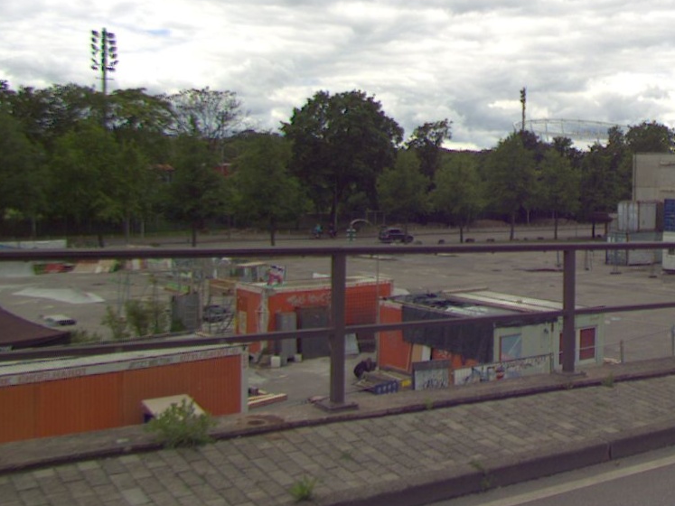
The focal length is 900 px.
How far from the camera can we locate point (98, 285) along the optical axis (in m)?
61.8

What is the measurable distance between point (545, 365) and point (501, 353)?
67.9 inches

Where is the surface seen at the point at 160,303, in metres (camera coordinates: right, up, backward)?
(-6.92, -1.93, -39.44)

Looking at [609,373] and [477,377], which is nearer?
[477,377]

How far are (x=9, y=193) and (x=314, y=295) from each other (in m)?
49.0

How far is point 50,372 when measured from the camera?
1843 cm

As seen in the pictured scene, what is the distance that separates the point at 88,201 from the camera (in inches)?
3087

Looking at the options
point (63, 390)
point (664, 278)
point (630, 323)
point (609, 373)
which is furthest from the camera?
point (664, 278)

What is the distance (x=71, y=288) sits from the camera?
5640cm

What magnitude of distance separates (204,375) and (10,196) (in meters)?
58.8

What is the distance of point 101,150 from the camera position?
80.8 m

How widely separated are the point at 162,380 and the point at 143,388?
0.38 meters

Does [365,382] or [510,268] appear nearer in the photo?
[365,382]

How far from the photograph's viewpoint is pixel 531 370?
26.9 meters

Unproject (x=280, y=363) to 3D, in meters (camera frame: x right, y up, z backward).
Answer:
(-1.91, -3.94, -34.87)

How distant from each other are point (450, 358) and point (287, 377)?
10.7 meters

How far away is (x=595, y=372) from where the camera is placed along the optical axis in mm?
28412

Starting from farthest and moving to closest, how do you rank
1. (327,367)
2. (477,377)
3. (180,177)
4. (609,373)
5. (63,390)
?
1. (180,177)
2. (327,367)
3. (609,373)
4. (477,377)
5. (63,390)

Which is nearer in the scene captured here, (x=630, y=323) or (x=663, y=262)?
(x=630, y=323)

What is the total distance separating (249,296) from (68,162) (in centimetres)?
4455

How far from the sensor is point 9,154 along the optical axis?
76.0 metres

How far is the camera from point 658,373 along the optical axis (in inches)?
1228

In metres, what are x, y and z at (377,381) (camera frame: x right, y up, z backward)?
(1.39, -4.02, -29.77)
